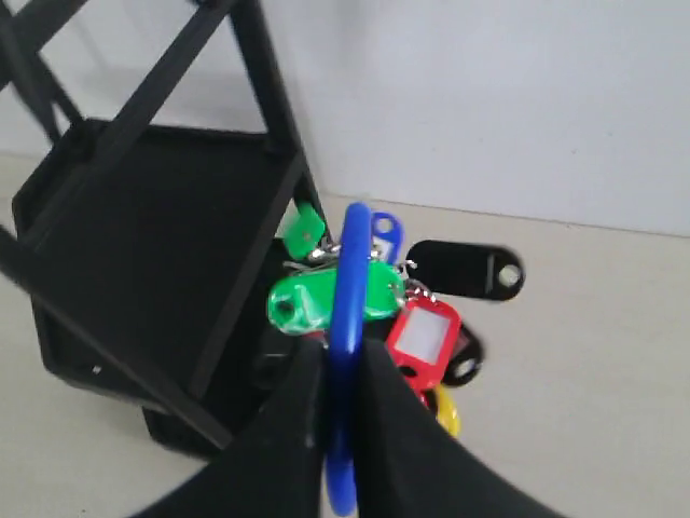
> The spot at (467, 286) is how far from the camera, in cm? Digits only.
53.3
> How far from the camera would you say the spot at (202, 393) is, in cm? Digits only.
33.9
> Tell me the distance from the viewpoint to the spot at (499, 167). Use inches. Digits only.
20.5
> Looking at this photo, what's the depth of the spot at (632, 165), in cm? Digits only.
46.9
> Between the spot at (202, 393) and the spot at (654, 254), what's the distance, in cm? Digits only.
43.5
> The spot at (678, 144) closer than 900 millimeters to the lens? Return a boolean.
True
